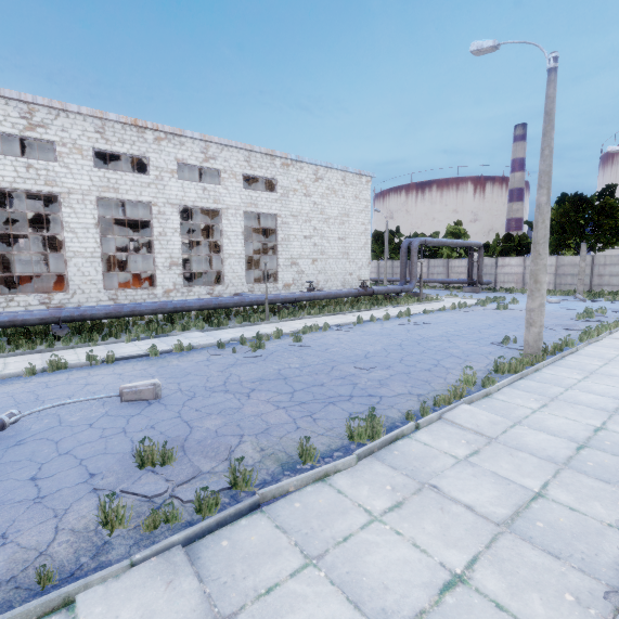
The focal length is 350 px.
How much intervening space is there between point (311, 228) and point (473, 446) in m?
24.1

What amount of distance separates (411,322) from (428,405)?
11.7 meters

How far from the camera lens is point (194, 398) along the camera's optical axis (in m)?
7.94

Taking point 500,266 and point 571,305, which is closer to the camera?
point 571,305

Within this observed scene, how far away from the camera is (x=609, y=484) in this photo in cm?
488

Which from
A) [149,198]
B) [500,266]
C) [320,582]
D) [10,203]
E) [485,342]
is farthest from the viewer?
[500,266]

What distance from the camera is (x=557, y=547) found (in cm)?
378

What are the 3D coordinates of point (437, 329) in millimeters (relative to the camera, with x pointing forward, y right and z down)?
(16563, 5990, 917)

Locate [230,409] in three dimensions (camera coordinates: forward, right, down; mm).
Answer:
(7333, -1698, 2125)

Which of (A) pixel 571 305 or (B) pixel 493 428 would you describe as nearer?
(B) pixel 493 428

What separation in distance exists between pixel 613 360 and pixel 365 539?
11.3 m

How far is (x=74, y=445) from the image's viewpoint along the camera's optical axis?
5.82 metres

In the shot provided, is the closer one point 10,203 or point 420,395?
point 420,395

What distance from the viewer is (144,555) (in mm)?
3423

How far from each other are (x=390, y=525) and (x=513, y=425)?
385 cm

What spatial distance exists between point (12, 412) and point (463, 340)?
45.9ft

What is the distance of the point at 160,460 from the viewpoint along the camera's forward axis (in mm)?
5131

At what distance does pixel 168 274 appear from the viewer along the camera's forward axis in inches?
836

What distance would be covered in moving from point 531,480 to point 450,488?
1.22 m

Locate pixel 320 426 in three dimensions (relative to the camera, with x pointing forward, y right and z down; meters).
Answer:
(6.55, 0.19, 2.21)

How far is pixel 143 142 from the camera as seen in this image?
19699 mm

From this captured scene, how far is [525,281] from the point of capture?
38.8 m

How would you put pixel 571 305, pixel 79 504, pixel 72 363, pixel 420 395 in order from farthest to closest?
pixel 571 305
pixel 72 363
pixel 420 395
pixel 79 504
